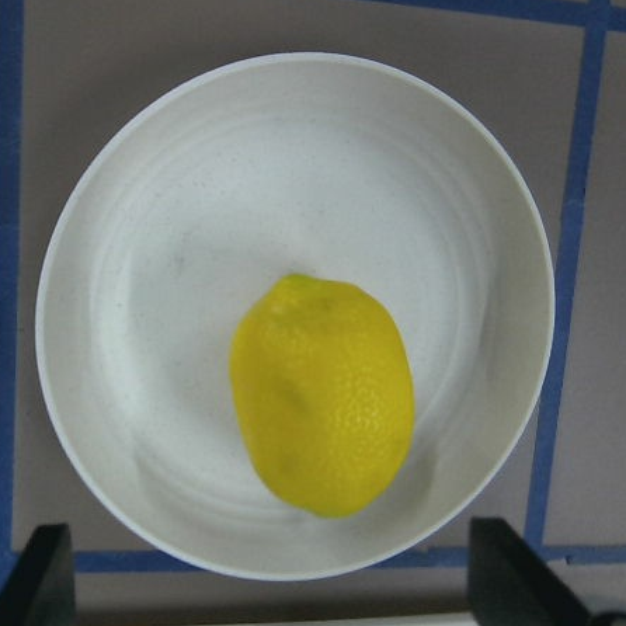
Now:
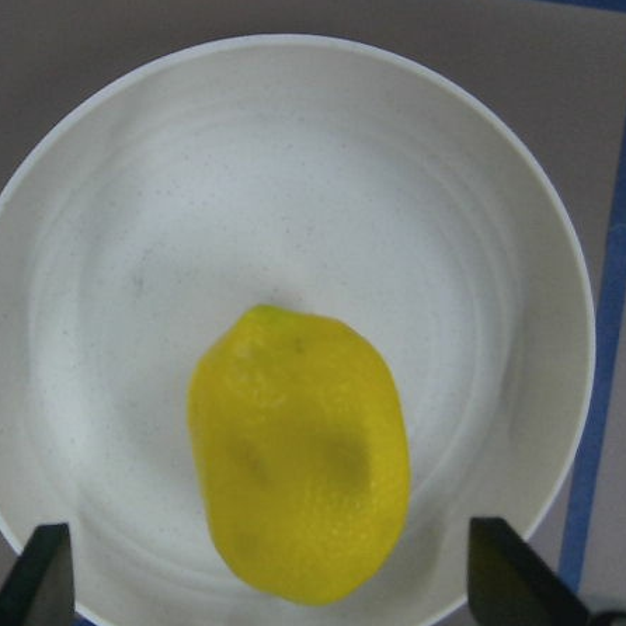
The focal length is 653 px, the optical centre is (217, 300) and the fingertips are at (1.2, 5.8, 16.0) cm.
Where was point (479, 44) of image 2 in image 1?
[457, 55]
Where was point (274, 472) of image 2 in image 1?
[311, 404]
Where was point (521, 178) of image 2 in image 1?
[493, 166]
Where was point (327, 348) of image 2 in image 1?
[349, 305]
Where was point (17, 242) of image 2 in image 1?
[83, 229]
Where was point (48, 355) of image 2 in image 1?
[106, 325]
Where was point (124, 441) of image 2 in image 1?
[170, 395]
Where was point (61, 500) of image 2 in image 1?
[119, 446]
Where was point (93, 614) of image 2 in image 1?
[153, 537]
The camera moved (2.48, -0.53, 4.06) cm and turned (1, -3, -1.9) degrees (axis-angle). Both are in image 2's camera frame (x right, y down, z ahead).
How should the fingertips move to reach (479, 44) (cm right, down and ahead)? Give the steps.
Match in image 1: (457, 55)
Lens distortion: small
With the camera's turn undone = (457, 55) rotated by (-1, 3, 1.9) degrees = (503, 72)
Disparity in y = 72 - 44 = 28 px
Pixels from centre = 72 - 300 = -228 px
Depth = (focal length * move down - pixels from centre * move ahead) / disparity = (653 * (-0.53) - (-228) * 4.06) / 28 = (-346.09 - (-925.68)) / 28 = 579.59 / 28 = 20.7 cm
Right of the camera = (x - centre x) * depth / focal length = (479 - 217) * 20.7 / 653 = 8.3 cm
Down from the camera = (y - centre y) * depth / focal length = (44 - 300) * 20.7 / 653 = -8.1 cm
Offset = (right, down, depth) - fingertips = (8.3, -8.1, 20.7) - (1.2, 5.8, 16.0) = (7.1, -13.9, 4.7) cm
Would closing now pinch that exact spot? no
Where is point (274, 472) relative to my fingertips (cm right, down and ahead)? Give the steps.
Match in image 1: (311, 404)
Lens distortion: small
With the camera's turn undone = (311, 404) rotated by (-1, 3, 1.9) degrees = (343, 420)
Disparity in x = 343 - 274 = 69 px
Pixels from centre = 343 - 217 = 126 px
Depth = (focal length * move right - pixels from centre * move ahead) / disparity = (653 * 2.48 - 126 * 4.06) / 69 = (1619.44 - 511.56) / 69 = 1107.88 / 69 = 16.1 cm
Right of the camera = (x - centre x) * depth / focal length = (274 - 217) * 16.1 / 653 = 1.4 cm
Down from the camera = (y - centre y) * depth / focal length = (472 - 300) * 16.1 / 653 = 4.2 cm
Offset = (right, down, depth) - fingertips = (1.4, 4.2, 16.1) - (1.2, 5.8, 16.0) = (0.2, -1.6, 0.1) cm
Would closing now pinch that exact spot? maybe
